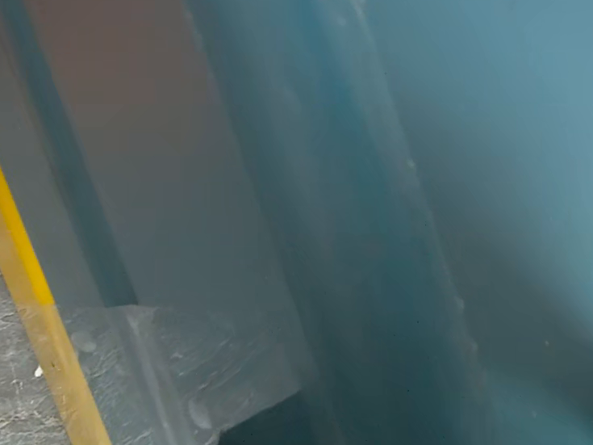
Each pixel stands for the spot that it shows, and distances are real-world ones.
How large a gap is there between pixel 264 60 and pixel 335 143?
0.036 feet

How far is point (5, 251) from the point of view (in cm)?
23.9

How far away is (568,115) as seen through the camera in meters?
0.09

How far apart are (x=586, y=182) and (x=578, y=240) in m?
0.01

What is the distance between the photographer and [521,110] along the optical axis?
80 millimetres

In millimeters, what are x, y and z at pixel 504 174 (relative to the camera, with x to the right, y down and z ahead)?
(31, -7, 77)

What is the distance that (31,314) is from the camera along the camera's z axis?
24.7 centimetres

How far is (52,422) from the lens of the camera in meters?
0.25

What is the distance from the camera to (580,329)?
0.276ft

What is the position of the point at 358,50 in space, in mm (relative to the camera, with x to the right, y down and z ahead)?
(7, -18, 60)

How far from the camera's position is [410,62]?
6.7cm

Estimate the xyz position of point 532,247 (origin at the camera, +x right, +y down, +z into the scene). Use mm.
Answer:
(37, 4, 80)

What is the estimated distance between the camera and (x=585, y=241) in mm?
87

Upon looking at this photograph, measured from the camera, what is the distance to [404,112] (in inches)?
2.65
